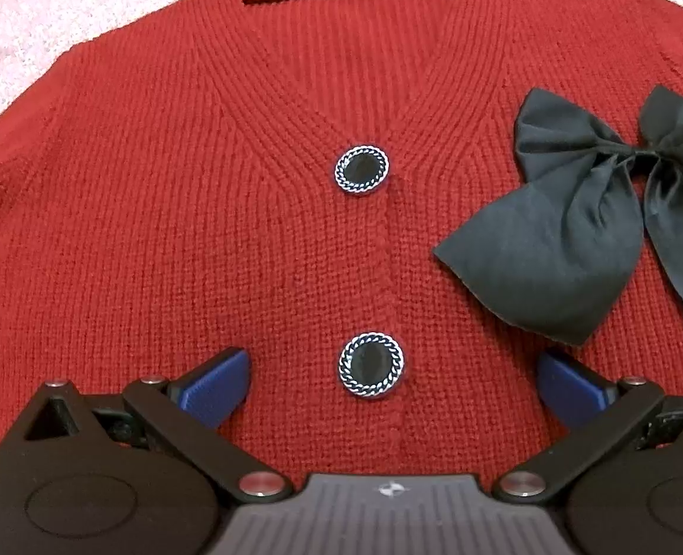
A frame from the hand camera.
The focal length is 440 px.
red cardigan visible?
Yes
